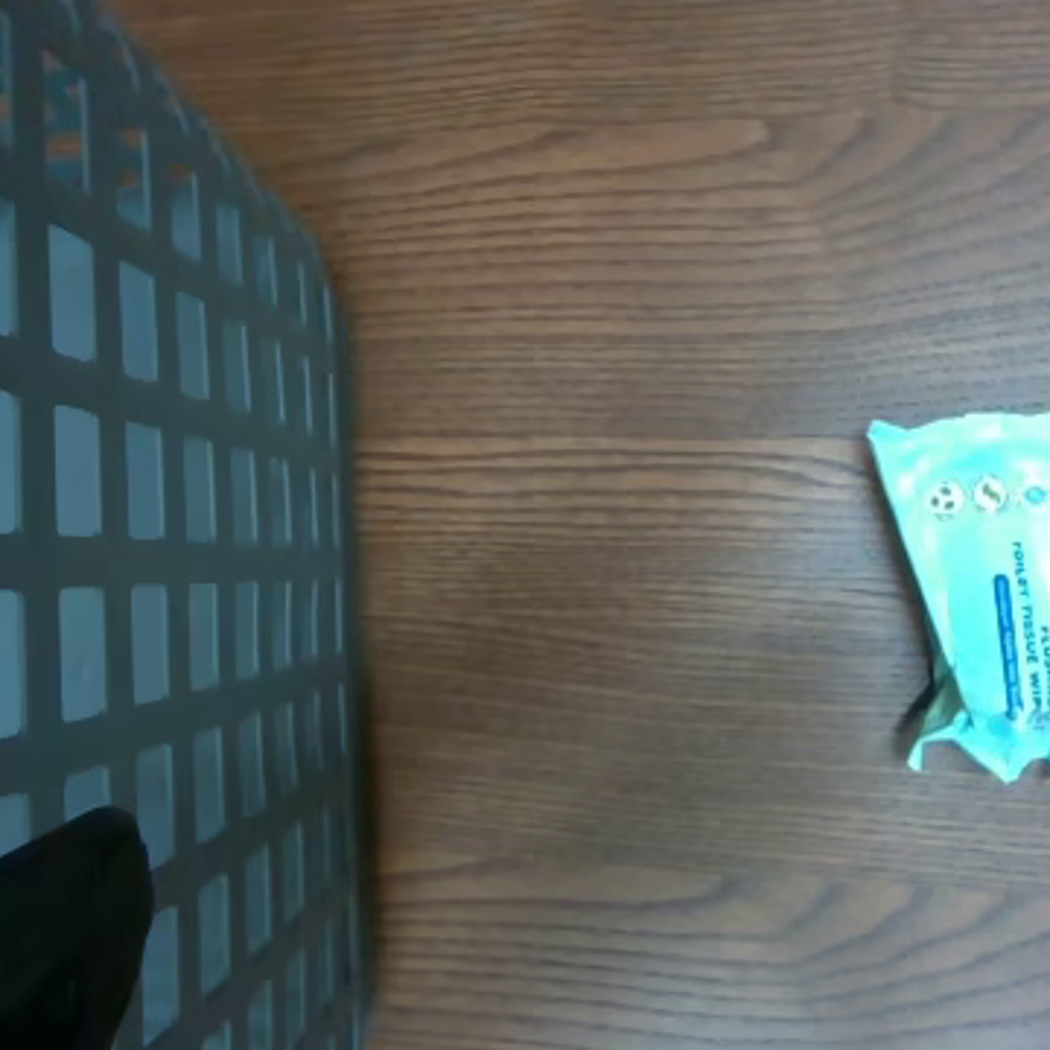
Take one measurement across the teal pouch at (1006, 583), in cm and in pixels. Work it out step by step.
True size ≈ 12.1 cm
Endpoints: (995, 416), (1019, 774)
Size in pixels = sqrt((1019 - 995)^2 + (774 - 416)^2) = 359 px
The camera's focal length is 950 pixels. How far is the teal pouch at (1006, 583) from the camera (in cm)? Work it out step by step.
Distance from the camera = focal length * true size / size in pixels = 950 * 12.1 / 359 = 32.0 cm
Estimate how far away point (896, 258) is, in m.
0.350
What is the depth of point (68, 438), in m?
0.183
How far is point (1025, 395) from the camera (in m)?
0.341
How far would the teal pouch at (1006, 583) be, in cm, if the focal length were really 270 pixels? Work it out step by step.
Distance from the camera = focal length * true size / size in pixels = 270 * 12.1 / 359 = 9.1 cm
